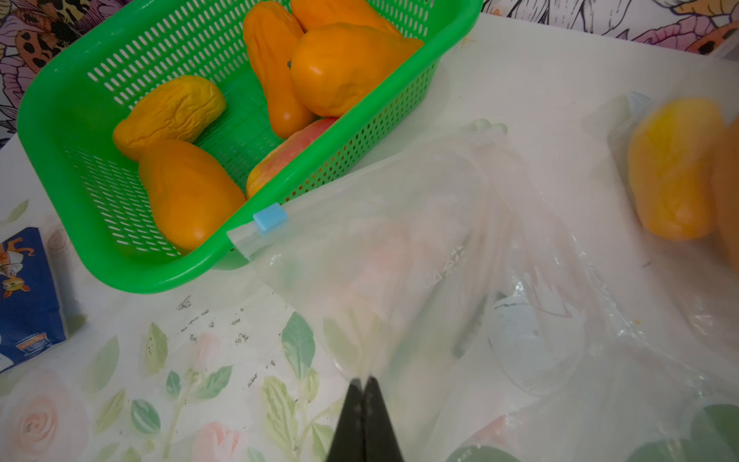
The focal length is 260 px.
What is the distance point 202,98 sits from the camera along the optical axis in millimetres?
278

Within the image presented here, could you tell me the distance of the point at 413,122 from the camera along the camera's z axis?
0.958ft

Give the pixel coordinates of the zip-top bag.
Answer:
(420, 260)

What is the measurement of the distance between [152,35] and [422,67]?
275mm

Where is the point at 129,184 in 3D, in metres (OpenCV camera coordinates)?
(-0.228, -0.052, 0.252)

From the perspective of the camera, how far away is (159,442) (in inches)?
8.40

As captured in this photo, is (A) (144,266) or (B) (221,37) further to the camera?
(B) (221,37)

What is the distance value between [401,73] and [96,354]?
1.172ft

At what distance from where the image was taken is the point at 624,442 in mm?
190

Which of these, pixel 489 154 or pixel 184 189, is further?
pixel 489 154

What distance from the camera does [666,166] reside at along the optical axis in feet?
0.69

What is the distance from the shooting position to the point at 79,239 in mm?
173

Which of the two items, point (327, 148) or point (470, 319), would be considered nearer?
point (327, 148)

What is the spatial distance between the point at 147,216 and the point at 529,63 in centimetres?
43.1

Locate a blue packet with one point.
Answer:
(27, 295)

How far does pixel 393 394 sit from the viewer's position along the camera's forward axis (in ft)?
0.70

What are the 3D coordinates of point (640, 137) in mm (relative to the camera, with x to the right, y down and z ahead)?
(247, -86, 230)

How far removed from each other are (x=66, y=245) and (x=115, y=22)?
0.22m

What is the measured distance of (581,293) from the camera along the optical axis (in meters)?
0.22
